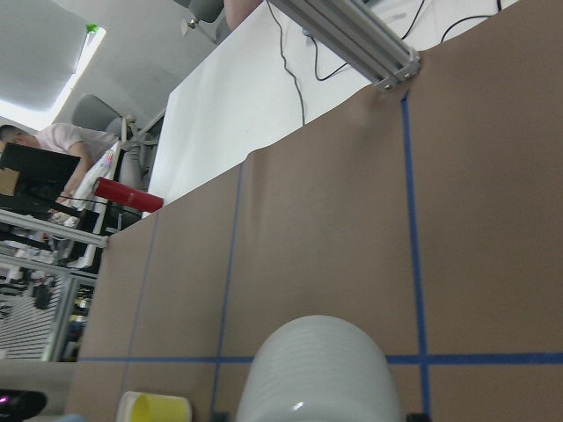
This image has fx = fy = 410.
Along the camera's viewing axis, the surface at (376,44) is 519 mm out.
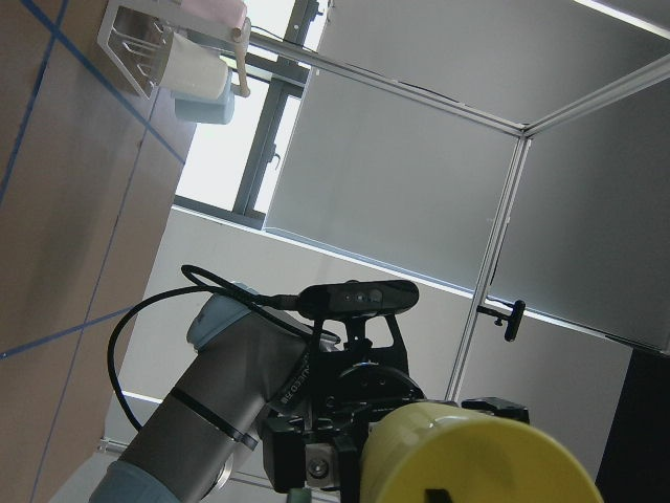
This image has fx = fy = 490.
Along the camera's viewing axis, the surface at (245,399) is 415 mm out.
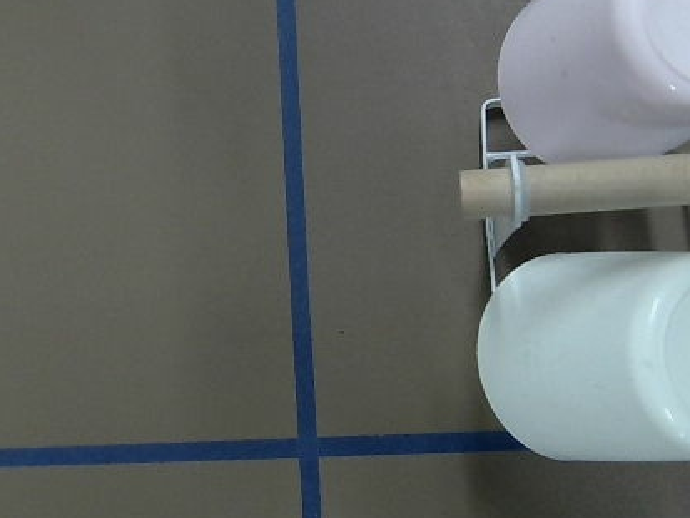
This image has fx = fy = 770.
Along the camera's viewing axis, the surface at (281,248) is 395 mm out.
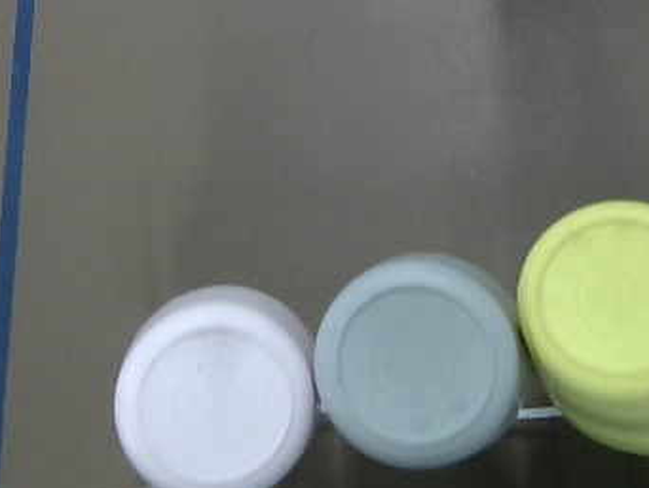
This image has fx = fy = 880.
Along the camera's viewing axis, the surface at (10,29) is 463 mm out.
